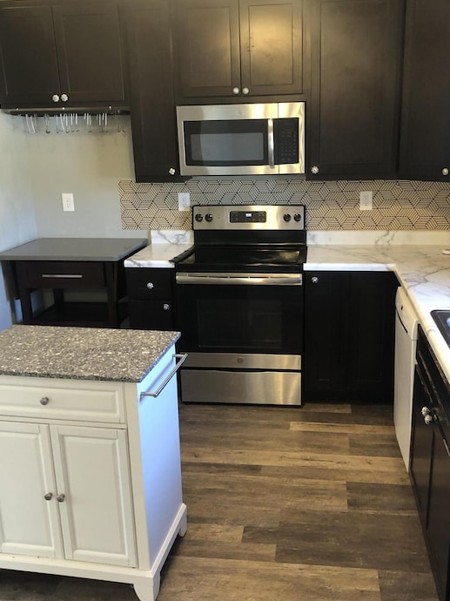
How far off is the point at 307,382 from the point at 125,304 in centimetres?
125

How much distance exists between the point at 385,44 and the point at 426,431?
207 cm

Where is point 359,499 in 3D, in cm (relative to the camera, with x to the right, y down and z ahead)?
(59, 87, 254)

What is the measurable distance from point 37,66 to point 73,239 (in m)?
1.08

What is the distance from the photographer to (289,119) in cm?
323

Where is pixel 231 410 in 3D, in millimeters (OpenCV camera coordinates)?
(41, 644, 3434)

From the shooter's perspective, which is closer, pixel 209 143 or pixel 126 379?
pixel 126 379

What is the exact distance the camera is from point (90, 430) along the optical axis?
74.6 inches

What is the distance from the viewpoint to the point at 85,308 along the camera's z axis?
3.92 m

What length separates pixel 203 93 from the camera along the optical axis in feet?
10.8

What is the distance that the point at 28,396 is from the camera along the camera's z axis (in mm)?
1910

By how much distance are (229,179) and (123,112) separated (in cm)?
76

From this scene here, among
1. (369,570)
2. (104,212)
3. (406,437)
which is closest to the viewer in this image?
(369,570)

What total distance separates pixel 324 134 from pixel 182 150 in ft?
2.64

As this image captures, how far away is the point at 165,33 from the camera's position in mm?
3246

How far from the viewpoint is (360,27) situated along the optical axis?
121 inches

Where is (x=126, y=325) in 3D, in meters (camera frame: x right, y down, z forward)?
(-0.65, 0.17, 3.92)

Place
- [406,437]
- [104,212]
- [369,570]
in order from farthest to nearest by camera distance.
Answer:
1. [104,212]
2. [406,437]
3. [369,570]

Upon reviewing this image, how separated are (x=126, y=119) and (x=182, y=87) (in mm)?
561

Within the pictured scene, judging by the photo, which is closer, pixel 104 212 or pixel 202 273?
pixel 202 273

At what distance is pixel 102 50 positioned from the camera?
335 cm

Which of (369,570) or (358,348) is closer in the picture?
(369,570)

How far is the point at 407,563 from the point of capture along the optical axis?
2146 millimetres
